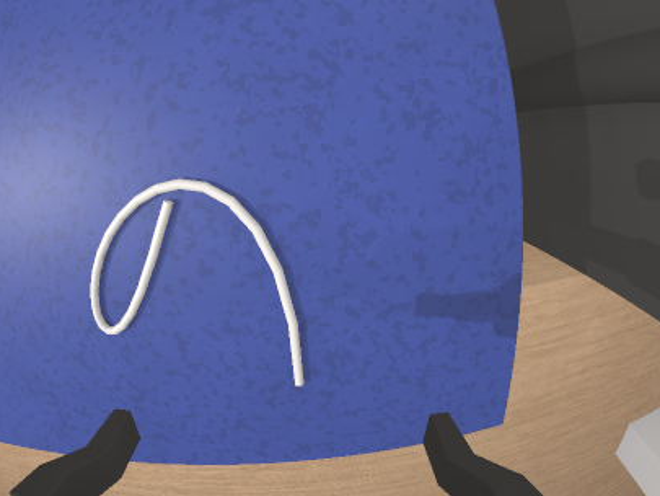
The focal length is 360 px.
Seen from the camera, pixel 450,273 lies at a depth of 20.9cm.
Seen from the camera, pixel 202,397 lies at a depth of 22.8cm.
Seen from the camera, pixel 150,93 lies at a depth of 17.3cm.
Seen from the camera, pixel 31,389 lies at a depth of 22.6cm.
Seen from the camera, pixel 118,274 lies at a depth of 20.1cm.
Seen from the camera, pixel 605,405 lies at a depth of 110.1cm.
